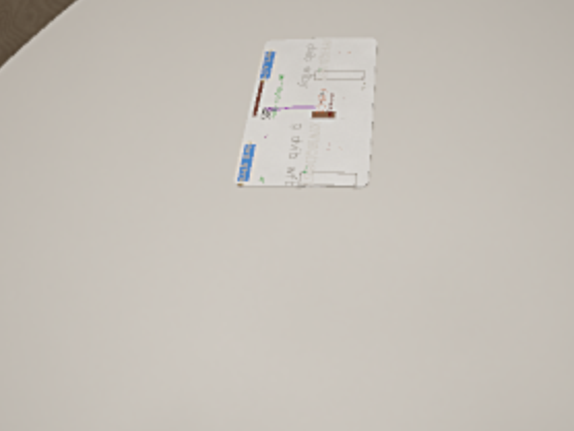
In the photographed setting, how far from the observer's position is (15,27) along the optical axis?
57.9 cm

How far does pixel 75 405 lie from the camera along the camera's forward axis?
180mm

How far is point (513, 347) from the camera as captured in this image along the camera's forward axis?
0.162 metres

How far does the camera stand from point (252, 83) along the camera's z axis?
242 mm

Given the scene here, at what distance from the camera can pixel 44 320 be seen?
20.1cm

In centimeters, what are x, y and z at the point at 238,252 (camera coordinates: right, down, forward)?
(-1.8, 1.4, 19.9)

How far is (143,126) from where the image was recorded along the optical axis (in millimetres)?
242

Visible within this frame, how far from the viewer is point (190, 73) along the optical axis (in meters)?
0.254

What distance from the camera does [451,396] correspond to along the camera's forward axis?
0.159 meters

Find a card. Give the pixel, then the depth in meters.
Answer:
(310,116), 0.225 meters
